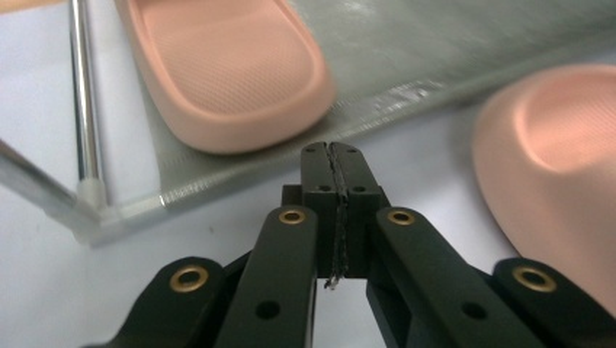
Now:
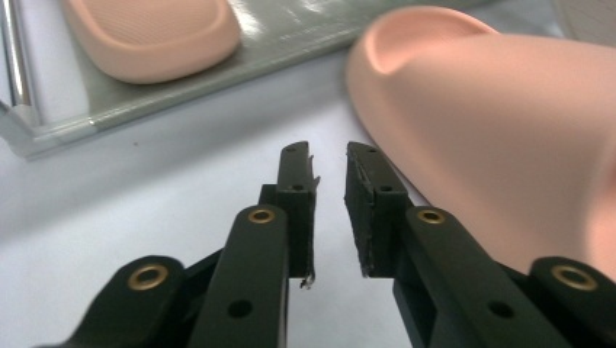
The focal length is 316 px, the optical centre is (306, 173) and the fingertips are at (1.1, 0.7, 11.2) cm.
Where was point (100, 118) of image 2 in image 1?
[173, 197]
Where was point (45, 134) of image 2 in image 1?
[113, 217]
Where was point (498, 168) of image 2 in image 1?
out of view
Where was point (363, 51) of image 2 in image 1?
[511, 131]
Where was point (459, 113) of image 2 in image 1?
out of view
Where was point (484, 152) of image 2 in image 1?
out of view
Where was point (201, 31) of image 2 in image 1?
[294, 96]
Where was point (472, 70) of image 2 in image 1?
out of view
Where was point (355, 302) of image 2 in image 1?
out of view
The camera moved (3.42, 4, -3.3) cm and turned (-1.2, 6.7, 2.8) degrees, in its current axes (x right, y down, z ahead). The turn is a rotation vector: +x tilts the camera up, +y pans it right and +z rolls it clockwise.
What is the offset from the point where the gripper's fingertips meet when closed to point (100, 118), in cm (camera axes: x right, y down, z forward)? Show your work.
In image 1: (173, 197)
Lens distortion: small
Without the rotation = (173, 197) rotated by (1.2, -6.7, -2.8) degrees = (129, 199)
Disparity in y = 199 − 118 = 81 px
Pixels from centre = 199 − 173 = 26 px
Depth = (focal length × move down − pixels from centre × move ahead) ÷ disparity = (316 × 4 − 26 × (-3.3)) ÷ 81 = (1264 − (-85.8)) ÷ 81 = 1349.8 ÷ 81 = 16.7 cm
Right of the camera = (x − centre x) × depth ÷ focal length = (100 − 306) × 16.7 ÷ 316 = -10.9 cm
Down from the camera = (y − centre y) × depth ÷ focal length = (118 − 173) × 16.7 ÷ 316 = -2.9 cm
Offset = (right, down, depth) − fingertips = (-10.9, -2.9, 16.7) − (1.1, 0.7, 11.2) = (-12.0, -3.6, 5.5) cm
Between the fingers? no
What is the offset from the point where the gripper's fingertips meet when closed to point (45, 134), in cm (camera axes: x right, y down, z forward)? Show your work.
In image 1: (113, 217)
Lens distortion: small
Without the rotation = (113, 217) rotated by (1.2, -6.7, -2.8) degrees = (61, 225)
Disparity in y = 225 − 134 = 91 px
Pixels from centre = 225 − 173 = 52 px
Depth = (focal length × move down − pixels from centre × move ahead) ÷ disparity = (316 × 4 − 52 × (-3.3)) ÷ 91 = (1264 − (-171.6)) ÷ 91 = 1435.6 ÷ 91 = 15.8 cm
Right of the camera = (x − centre x) × depth ÷ focal length = (45 − 306) × 15.8 ÷ 316 = -13.1 cm
Down from the camera = (y − centre y) × depth ÷ focal length = (134 − 173) × 15.8 ÷ 316 = -2.0 cm
Offset = (right, down, depth) − fingertips = (-13.1, -2.0, 15.8) − (1.1, 0.7, 11.2) = (-14.2, -2.7, 4.6) cm
Between the fingers? no
